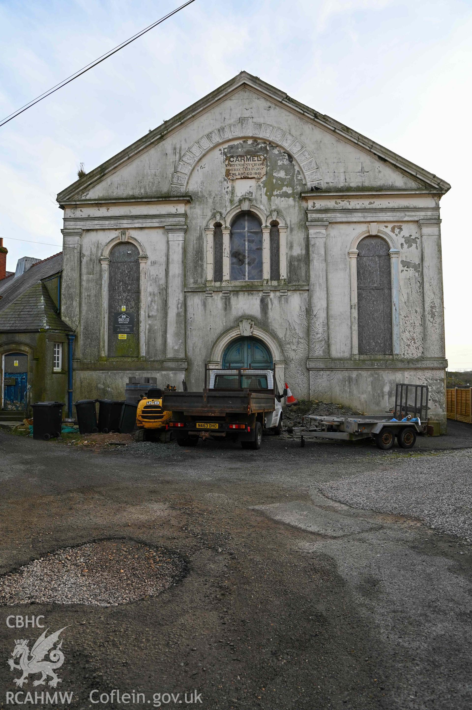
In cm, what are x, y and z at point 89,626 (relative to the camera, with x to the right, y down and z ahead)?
(-98, 181, 335)

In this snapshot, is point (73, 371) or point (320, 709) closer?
point (320, 709)

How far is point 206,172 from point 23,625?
17.1m

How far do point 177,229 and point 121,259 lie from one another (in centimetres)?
239

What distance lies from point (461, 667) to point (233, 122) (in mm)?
18517

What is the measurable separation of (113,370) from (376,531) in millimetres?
13696

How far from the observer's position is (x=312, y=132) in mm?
18016

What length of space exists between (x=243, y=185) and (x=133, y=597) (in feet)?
53.6

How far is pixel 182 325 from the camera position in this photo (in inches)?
695

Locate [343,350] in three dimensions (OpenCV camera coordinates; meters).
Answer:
(3.69, -0.16, 17.20)

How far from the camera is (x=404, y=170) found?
17406 mm

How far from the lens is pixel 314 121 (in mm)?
17922

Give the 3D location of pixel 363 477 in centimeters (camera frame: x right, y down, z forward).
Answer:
(220, 210, 862)

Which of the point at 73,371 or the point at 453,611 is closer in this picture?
the point at 453,611

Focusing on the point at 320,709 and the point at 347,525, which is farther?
the point at 347,525

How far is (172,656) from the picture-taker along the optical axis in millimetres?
3033

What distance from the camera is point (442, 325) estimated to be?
1692cm

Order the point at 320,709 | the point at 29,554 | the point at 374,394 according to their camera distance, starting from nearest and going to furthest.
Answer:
the point at 320,709 < the point at 29,554 < the point at 374,394

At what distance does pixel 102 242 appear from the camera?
18484mm

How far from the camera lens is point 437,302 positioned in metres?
17.0

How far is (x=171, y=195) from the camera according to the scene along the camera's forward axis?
59.2 ft

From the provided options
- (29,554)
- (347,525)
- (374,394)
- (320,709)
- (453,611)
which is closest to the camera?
(320,709)

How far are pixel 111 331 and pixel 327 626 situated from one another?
16.0m
